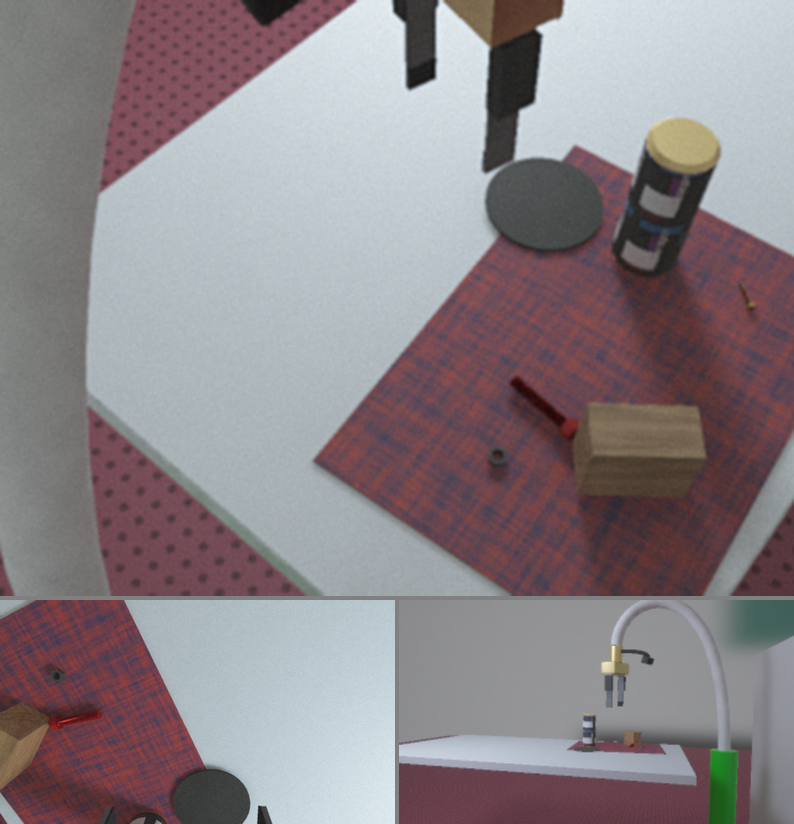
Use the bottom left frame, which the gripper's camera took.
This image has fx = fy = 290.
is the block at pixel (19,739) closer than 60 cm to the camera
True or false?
True.

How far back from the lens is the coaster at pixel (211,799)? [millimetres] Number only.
365

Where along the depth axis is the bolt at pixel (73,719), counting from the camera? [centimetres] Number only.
33.1

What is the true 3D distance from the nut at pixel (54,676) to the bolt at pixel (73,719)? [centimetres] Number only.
5.2

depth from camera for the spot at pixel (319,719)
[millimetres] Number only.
329

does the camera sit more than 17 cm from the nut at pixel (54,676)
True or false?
True.

